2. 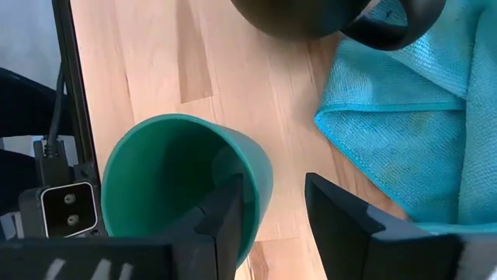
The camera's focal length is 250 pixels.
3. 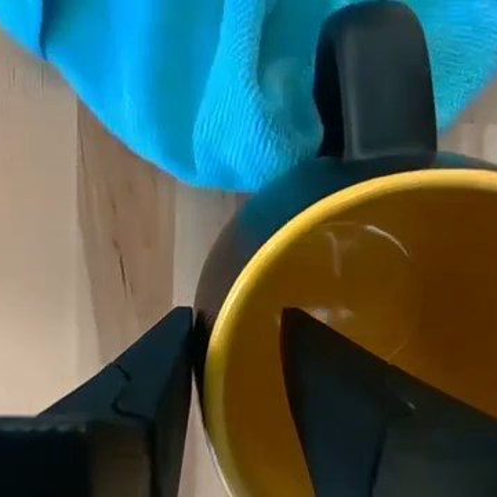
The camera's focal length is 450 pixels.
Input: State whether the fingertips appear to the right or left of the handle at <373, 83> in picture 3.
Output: left
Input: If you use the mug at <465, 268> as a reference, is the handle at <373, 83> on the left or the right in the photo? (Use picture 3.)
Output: left
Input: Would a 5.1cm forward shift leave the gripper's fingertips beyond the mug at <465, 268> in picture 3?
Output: yes
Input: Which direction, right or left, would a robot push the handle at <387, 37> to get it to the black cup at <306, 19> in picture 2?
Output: left
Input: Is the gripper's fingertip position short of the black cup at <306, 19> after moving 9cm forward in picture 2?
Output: no
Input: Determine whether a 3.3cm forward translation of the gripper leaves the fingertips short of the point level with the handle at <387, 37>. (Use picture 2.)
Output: yes
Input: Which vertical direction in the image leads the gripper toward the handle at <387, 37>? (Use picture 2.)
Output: up
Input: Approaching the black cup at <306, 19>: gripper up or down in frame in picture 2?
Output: up
